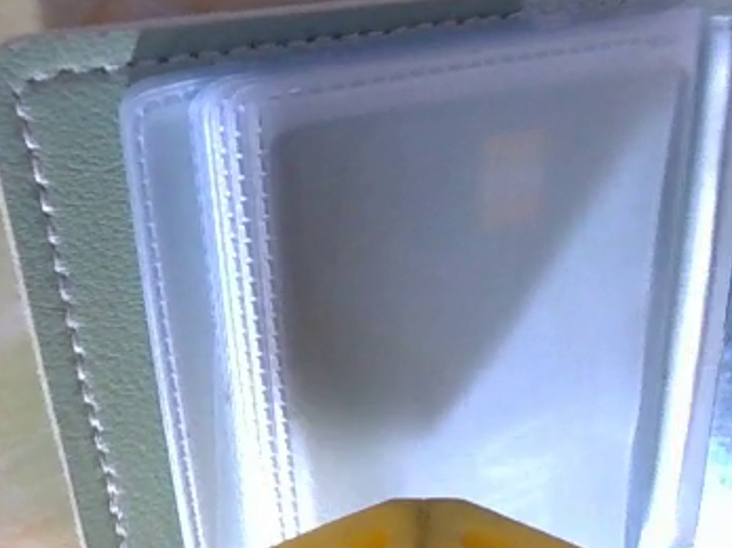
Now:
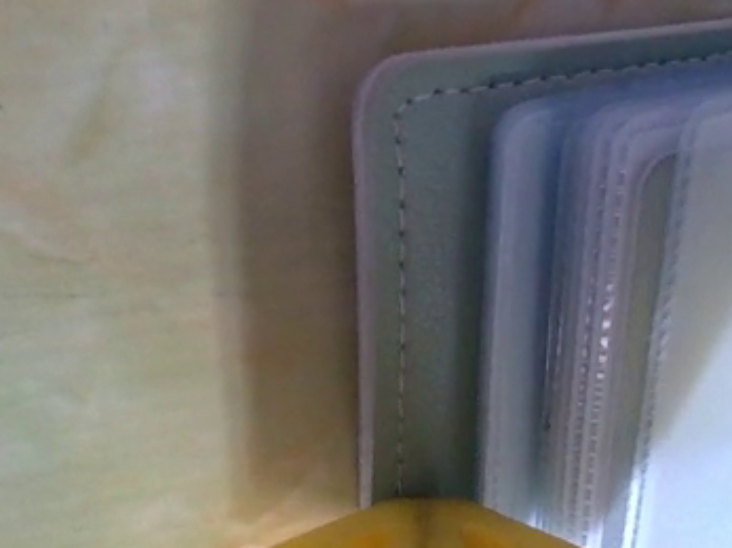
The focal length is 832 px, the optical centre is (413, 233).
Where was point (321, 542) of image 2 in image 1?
on the gripper
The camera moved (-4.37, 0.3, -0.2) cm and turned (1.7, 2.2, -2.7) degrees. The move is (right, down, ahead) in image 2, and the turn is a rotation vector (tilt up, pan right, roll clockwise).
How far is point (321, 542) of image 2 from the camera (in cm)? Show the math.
Same point in image 1: it moves with the camera, so can't triangulate
Estimated depth ≈ 7.9 cm
